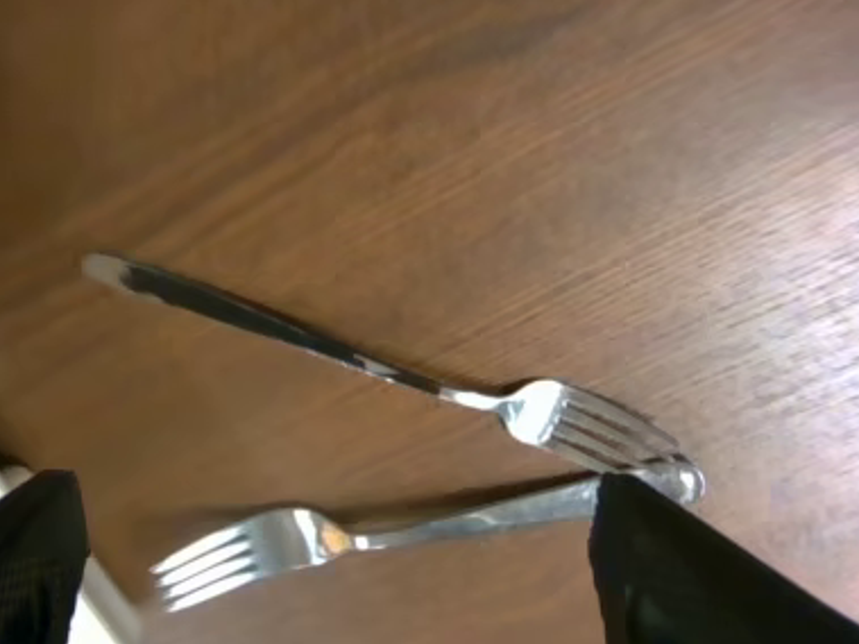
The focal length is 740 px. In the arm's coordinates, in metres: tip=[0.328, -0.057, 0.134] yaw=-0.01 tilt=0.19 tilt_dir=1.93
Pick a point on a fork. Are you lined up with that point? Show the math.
Fork: at (565, 420)
Going straight down, the gripper lands at: (361, 233)
Error right in the picture ≈ 0.070 m
Error up in the picture ≈ -0.063 m
Picture right, in the arm's axes = (cos(yaw), sin(yaw)) = (cos(-0.01), sin(-0.01)) = (1.000, -0.010)
Picture up, in the arm's axes = (-sin(yaw), cos(yaw)) = (0.010, 1.000)
Move = error right × picture right + error up × picture up = 0.070 × (1.000, -0.010) + (-0.063) × (0.010, 1.000) = (0.069, -0.064) m
Target = tip + move = (0.328, -0.057) + (0.069, -0.064) = (0.397, -0.121) m
Distance to move = √(0.069² + (-0.064)²) = 0.094 m
Lined up (within 0.02 m)? 0.094 ≥ 0.02, so no
